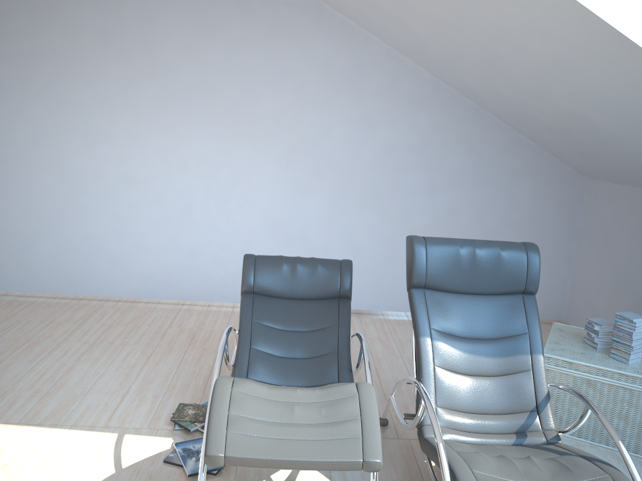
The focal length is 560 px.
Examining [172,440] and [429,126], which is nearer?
[172,440]

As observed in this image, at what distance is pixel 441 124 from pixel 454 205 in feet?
2.62

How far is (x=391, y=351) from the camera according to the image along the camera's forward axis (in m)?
4.71

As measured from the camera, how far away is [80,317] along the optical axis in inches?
196

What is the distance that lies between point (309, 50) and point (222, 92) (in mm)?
890

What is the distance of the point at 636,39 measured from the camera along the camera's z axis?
2382 millimetres

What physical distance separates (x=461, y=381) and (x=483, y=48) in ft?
7.03

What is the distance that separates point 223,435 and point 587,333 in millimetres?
2778

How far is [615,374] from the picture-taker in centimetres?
334

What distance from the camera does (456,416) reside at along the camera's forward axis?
2775 mm

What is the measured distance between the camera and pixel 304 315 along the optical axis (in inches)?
139

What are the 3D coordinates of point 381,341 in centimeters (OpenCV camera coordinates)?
(54, 89, 493)

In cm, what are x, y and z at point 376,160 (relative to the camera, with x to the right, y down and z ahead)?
(53, -77, 532)

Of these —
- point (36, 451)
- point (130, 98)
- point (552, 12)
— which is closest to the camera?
point (552, 12)

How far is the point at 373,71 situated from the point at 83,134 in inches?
109

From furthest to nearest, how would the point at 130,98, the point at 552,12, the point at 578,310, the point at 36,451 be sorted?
the point at 578,310, the point at 130,98, the point at 36,451, the point at 552,12

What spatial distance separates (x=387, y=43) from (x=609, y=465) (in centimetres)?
394

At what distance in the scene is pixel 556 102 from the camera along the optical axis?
3780 millimetres

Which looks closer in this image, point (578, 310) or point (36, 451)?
point (36, 451)

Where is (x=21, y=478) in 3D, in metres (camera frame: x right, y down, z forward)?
(-1.49, 1.19, 2.77)

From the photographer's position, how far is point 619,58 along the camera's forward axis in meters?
2.61

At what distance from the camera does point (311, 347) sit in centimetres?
334

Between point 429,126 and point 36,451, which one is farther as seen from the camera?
point 429,126
